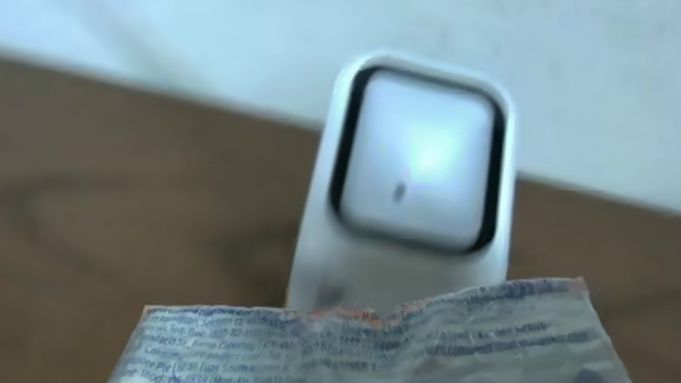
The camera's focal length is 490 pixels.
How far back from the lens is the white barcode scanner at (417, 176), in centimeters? 20.6
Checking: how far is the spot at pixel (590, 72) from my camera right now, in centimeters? 26.1
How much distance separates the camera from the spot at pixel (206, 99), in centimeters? 31.9
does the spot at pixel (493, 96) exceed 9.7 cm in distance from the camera yes
